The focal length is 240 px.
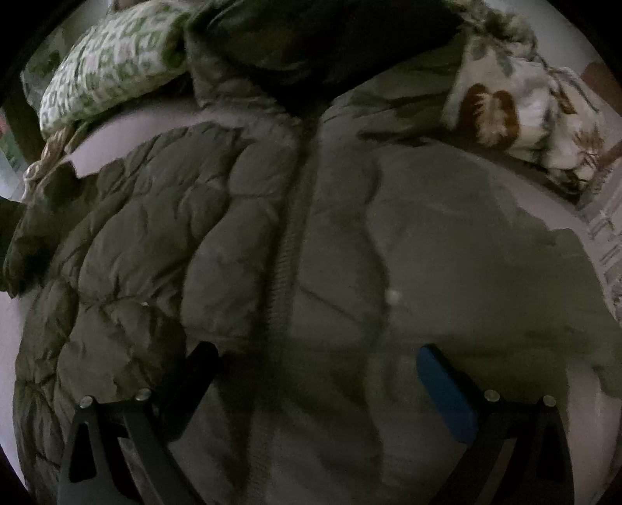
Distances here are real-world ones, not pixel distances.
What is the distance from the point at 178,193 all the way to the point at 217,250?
0.07 meters

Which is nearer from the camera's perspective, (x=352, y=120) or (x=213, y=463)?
(x=213, y=463)

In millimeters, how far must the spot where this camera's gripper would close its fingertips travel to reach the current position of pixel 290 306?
23

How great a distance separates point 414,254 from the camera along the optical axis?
153 mm

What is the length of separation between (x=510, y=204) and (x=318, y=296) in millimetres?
212

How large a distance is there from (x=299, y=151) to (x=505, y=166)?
10.38 inches

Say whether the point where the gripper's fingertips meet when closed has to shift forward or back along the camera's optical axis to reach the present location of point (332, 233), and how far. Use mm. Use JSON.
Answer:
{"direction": "forward", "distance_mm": 30}

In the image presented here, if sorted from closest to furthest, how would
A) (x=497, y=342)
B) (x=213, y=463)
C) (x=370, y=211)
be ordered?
(x=213, y=463) → (x=497, y=342) → (x=370, y=211)

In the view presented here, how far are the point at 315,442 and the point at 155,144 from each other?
29.2 cm

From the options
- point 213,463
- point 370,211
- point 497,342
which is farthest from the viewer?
point 370,211

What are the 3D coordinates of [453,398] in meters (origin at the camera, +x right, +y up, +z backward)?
(0.053, -0.049, -0.071)

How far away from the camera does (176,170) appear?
0.17 metres

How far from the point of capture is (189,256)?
0.446 feet

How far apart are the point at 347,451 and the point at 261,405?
52 millimetres

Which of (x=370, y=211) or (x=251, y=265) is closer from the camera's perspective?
(x=251, y=265)

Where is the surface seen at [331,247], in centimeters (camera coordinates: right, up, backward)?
(1.1, 1.6, -15.4)

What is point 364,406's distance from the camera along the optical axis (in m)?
0.11

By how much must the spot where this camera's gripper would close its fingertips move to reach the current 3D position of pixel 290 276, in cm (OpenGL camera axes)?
(-1.6, 3.4, -1.5)

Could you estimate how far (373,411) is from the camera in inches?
4.28

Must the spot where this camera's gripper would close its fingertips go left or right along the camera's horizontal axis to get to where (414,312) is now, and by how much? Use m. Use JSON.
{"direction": "right", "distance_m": 0.059}

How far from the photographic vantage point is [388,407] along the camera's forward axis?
0.11m

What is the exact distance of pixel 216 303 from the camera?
129mm

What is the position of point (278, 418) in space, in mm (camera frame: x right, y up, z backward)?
(-19, -76, -106)

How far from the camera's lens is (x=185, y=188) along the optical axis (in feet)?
0.51

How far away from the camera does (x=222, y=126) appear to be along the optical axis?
194mm

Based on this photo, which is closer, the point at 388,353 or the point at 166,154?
the point at 388,353

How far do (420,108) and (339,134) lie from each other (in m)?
0.10
